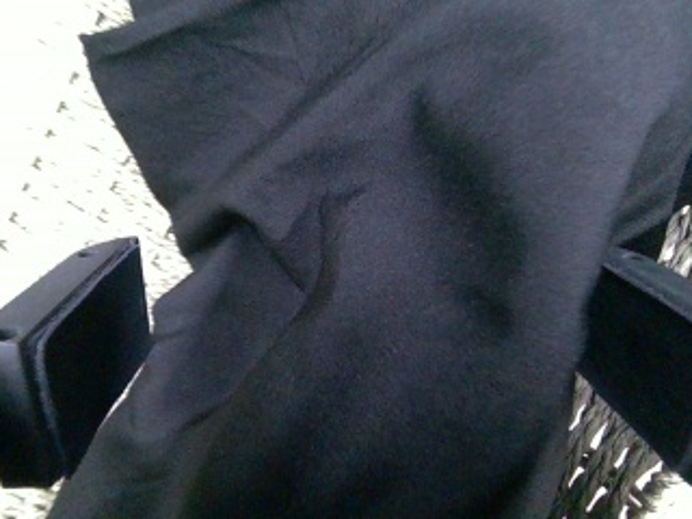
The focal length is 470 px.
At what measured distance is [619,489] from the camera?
11.7cm

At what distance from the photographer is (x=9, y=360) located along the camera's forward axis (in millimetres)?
58

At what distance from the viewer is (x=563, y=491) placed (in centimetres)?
13.0

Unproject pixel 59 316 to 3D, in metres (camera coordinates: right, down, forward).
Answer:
(-0.042, 0.008, 0.066)

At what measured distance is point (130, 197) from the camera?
0.157 meters

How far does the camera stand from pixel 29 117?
5.93 inches

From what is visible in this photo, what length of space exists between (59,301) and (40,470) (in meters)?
0.024

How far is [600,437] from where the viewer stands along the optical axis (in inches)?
4.93

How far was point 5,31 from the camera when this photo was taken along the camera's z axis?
146 mm

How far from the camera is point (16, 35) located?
0.146 metres

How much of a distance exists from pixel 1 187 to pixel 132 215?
0.151 ft

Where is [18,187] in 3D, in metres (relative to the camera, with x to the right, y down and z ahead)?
(-0.112, -0.025, 0.154)

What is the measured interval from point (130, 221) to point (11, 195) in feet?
0.136

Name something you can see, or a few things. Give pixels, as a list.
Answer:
- black cloth [401,163]
